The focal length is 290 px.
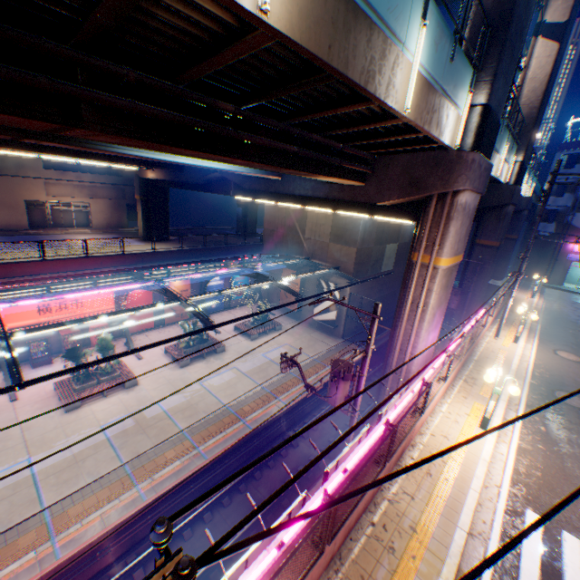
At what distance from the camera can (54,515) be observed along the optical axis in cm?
1163

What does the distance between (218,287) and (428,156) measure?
2363 cm

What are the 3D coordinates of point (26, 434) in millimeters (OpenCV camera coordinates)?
(-13575, 7453, 14953)

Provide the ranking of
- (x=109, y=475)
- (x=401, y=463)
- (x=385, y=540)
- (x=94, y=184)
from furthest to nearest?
1. (x=94, y=184)
2. (x=109, y=475)
3. (x=401, y=463)
4. (x=385, y=540)

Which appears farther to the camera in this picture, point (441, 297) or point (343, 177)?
point (441, 297)

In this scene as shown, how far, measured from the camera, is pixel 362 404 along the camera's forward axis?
21.7 metres

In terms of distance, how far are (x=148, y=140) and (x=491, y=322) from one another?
22529mm

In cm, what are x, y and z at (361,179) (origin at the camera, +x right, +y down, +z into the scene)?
(328, -508, 1338)

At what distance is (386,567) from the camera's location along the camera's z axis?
19.6 feet

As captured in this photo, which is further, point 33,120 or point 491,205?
point 491,205

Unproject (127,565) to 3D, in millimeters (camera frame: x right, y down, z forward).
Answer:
(-6368, 10766, 11352)

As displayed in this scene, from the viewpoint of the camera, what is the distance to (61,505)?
1200 cm

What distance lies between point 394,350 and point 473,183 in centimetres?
807

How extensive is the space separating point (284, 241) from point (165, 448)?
22.2m

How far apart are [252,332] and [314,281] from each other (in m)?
8.21

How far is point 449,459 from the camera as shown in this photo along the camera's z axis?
8750 mm

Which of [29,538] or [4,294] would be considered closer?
[29,538]

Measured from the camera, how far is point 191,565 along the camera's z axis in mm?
1477

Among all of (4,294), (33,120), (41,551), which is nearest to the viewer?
(33,120)

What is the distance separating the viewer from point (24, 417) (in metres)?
16.0

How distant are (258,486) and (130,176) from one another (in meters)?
41.4

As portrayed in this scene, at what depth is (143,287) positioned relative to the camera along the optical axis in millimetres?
19281

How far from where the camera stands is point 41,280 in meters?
18.8
